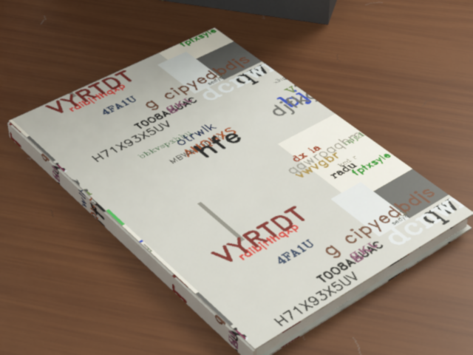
Question: Depth estimate for the book near <239, 189>, please. Roughly is fine. Tell me briefly.
Answer: Somewhere near 618 mm.

Question: Find the real distance, not the image one, between pixel <158, 176> and the book near <239, 189>. Roughly is fine. Tell me briefly.
Answer: 42 mm

Question: At what distance from the camera does pixel <172, 171> appear? Roughly is fine. Tell me briefly.
Answer: Roughly 628 mm from the viewpoint.

Question: Pixel <338, 296> — depth? Roughly is fine. Tell me briefly.
Answer: I'd say 564 mm.

